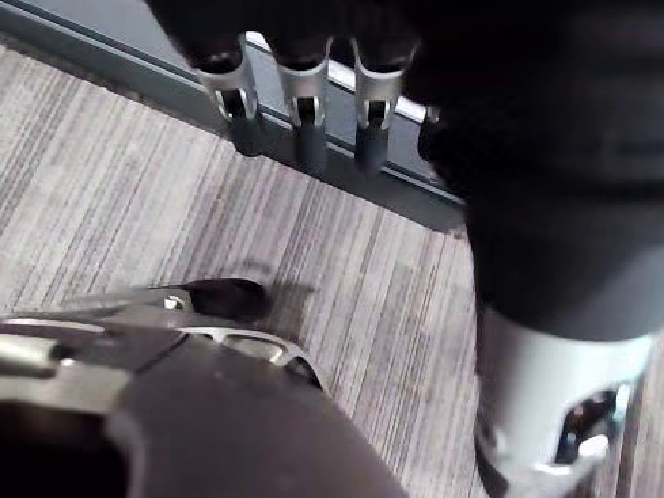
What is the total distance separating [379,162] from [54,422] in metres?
0.15

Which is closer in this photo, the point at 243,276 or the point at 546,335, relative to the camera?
the point at 546,335

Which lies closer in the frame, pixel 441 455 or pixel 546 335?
pixel 546 335

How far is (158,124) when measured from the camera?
1.920ft

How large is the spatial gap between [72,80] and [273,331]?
0.43 m

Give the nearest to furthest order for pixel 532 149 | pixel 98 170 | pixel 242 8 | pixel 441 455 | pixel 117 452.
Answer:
pixel 532 149 < pixel 242 8 < pixel 117 452 < pixel 98 170 < pixel 441 455

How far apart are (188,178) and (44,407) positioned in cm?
49.3

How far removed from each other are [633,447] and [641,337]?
840 millimetres

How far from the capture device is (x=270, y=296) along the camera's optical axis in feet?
1.90

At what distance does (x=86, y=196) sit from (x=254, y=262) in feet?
0.74

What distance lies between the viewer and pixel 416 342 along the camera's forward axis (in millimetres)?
618

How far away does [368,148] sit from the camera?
6.83 inches

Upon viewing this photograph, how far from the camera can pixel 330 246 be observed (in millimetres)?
613

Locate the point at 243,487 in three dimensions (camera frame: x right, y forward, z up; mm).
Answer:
(-22, 105, -61)

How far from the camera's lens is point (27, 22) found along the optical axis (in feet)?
1.55

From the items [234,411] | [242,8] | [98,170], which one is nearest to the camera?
[242,8]

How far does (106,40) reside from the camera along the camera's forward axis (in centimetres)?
46.2

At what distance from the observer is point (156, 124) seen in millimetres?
585

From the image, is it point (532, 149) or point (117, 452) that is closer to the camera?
point (532, 149)

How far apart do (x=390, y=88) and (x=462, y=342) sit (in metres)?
0.57

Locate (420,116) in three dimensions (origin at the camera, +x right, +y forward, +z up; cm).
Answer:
(10.9, 50.1, 16.3)

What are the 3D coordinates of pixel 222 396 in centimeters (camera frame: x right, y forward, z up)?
(-3.8, 14.3, -5.2)

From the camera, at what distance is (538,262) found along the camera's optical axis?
0.215ft
